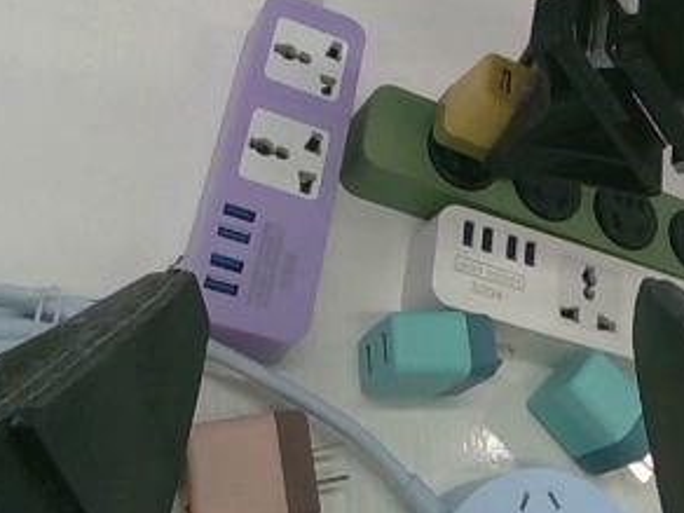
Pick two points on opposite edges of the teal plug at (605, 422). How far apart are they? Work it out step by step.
Actual size ≈ 4.9 cm
Edges: (560, 371), (638, 459)
Apparent size = √((638 - 560)² + (459 - 371)²) = 118 px
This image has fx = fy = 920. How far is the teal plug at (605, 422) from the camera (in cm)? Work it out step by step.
Distance from the camera = focal length · actual size / apparent size = 920 · 4.9 / 118 = 38.2 cm
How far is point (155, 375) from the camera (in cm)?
12.4
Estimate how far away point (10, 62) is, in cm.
37.0
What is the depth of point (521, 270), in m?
0.40
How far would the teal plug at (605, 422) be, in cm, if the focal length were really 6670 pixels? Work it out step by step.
Distance from the camera = focal length · actual size / apparent size = 6670 · 4.9 / 118 = 277.0 cm
